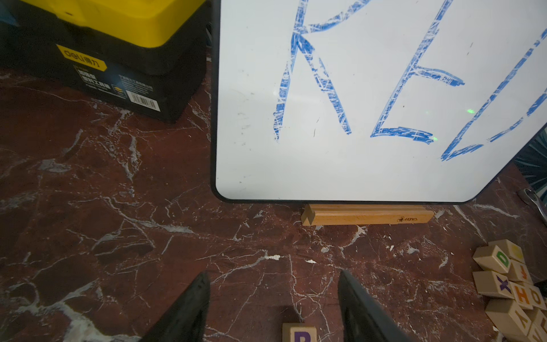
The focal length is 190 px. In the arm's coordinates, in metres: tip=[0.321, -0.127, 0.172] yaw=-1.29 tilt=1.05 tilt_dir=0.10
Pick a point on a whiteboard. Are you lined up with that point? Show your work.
Whiteboard: pixel (375, 100)
Going straight down, the gripper lands at: (233, 288)
Gap right in the image ~ 0.100 m
Gap up in the image ~ 0.143 m
Image right, in the arm's axes = (cos(yaw), sin(yaw)) = (cos(-1.29), sin(-1.29)) = (0.277, -0.961)
Image up, in the arm's axes = (-sin(yaw), cos(yaw)) = (0.961, 0.277)
Move = gap right * image right + gap up * image up = 0.100 * (0.277, -0.961) + 0.143 * (0.961, 0.277) = (0.165, -0.056) m
Target = tip + move = (0.321, -0.127) + (0.165, -0.056) = (0.486, -0.183) m
Length of the move = sqrt(0.165**2 + (-0.056)**2) = 0.174 m
Lined up (within 0.02 m)? 0.174 >= 0.02, so no
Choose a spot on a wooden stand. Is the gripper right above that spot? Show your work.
Wooden stand: pixel (320, 214)
Going straight down, the gripper lands at: (233, 288)
Gap right in the image ~ 0.087 m
Gap up in the image ~ 0.072 m
Image right, in the arm's axes = (cos(yaw), sin(yaw)) = (cos(-1.29), sin(-1.29)) = (0.277, -0.961)
Image up, in the arm's axes = (-sin(yaw), cos(yaw)) = (0.961, 0.277)
Move = gap right * image right + gap up * image up = 0.087 * (0.277, -0.961) + 0.072 * (0.961, 0.277) = (0.093, -0.064) m
Target = tip + move = (0.321, -0.127) + (0.093, -0.064) = (0.414, -0.191) m
Length of the move = sqrt(0.093**2 + (-0.064)**2) = 0.113 m
Lined up (within 0.02 m)? 0.113 >= 0.02, so no
